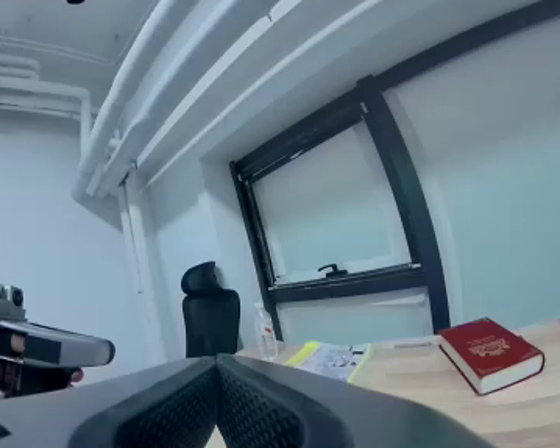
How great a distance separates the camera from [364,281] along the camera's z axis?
1.16 meters

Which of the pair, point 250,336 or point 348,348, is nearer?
point 348,348

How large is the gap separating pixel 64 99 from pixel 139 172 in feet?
3.01

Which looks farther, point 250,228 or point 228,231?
point 250,228

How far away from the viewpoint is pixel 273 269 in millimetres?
1498

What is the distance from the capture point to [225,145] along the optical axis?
1.31 meters

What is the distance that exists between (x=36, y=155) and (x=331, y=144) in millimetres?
2242

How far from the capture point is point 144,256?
1.47 m

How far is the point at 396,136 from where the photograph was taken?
1.01m

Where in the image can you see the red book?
(490, 355)

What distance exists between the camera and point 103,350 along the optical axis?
148mm

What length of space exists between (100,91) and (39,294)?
182.7cm

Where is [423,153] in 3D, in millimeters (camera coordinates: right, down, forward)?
(667, -320, 1040)

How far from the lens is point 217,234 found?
1300 mm

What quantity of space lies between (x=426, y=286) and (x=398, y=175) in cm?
50.9

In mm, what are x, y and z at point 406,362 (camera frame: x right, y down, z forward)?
(390, 393, 619)

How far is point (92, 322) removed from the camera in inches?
49.15

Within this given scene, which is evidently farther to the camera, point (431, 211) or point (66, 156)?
point (66, 156)
